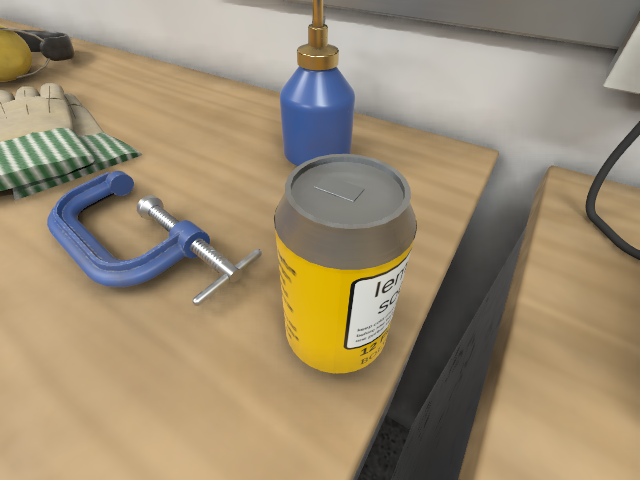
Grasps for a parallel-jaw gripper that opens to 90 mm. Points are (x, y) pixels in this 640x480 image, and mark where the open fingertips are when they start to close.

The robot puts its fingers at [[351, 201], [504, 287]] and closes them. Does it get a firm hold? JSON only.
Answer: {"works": false, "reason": "finger_hits_object"}

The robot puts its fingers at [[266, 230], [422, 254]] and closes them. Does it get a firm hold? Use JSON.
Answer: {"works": true}

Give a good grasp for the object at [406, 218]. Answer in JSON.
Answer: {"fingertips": [[255, 235], [432, 250]]}

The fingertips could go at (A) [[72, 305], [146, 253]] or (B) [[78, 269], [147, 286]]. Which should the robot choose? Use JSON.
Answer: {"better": "A", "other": "too_narrow"}

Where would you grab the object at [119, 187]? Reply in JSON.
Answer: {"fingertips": [[75, 289], [130, 253]]}

